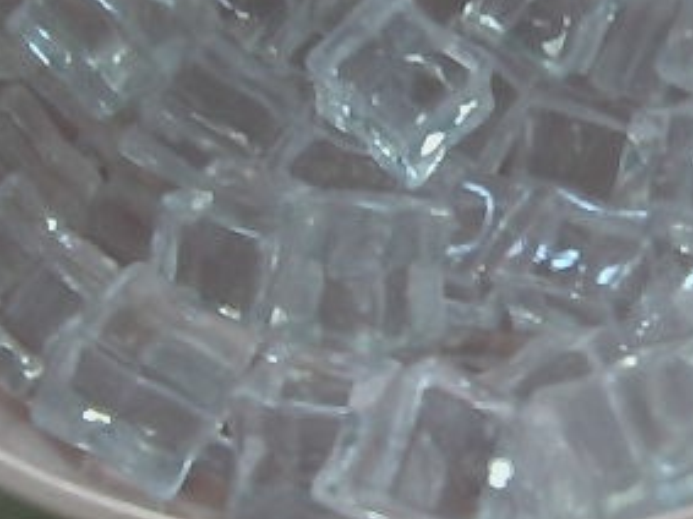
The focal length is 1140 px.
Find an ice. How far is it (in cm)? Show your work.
Pixel: (138, 385)
Edge pixels: (65, 329), (219, 428)
Size in the image = sqrt((219 - 65)^2 + (428 - 329)^2) = 183 px
Physical size ≈ 2.7 cm
Distance from the camera = focal length * physical size / size in the image = 1140 * 2.7 / 183 = 16.8 cm
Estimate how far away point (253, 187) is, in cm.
19.3
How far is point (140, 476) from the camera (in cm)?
16.6
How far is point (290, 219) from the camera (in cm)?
18.4
